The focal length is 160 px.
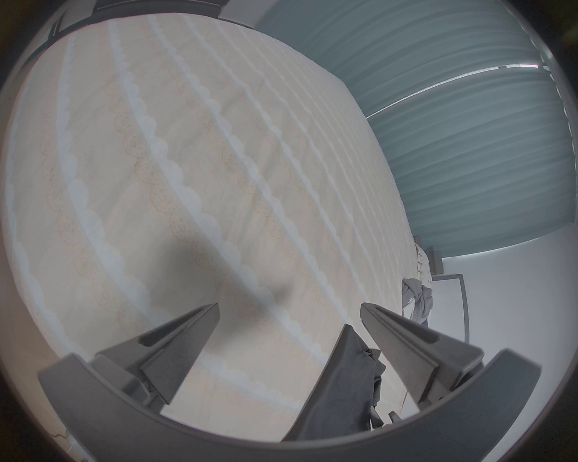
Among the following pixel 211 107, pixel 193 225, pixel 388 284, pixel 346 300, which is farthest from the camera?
pixel 388 284

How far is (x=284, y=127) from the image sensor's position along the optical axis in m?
0.22

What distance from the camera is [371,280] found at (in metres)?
0.33

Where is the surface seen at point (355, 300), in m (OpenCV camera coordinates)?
(0.125, 0.130, 0.263)

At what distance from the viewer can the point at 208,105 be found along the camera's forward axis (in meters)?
0.14

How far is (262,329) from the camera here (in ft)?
0.45

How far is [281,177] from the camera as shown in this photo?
0.631 feet

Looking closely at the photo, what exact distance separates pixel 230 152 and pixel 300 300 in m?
0.18

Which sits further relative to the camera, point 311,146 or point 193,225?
point 311,146

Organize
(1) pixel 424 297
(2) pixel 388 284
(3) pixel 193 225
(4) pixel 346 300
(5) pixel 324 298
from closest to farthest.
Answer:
1. (3) pixel 193 225
2. (5) pixel 324 298
3. (4) pixel 346 300
4. (2) pixel 388 284
5. (1) pixel 424 297

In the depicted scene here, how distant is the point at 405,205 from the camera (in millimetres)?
1346

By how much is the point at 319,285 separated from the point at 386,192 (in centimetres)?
66.6

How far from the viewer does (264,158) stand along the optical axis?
0.18 meters

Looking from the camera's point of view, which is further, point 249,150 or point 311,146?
point 311,146

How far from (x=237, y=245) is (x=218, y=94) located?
0.19m

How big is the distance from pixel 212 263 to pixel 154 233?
51 mm

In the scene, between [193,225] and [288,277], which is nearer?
[193,225]

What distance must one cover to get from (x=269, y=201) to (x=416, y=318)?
28.58 inches

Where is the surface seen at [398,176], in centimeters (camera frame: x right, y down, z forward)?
(103.0, -51.7, 123.7)

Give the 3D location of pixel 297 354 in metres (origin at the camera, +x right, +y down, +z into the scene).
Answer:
(0.011, 0.145, 0.156)

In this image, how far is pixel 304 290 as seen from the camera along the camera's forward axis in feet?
0.60

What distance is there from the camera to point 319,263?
21.2 centimetres

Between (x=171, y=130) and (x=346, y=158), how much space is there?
37.1cm
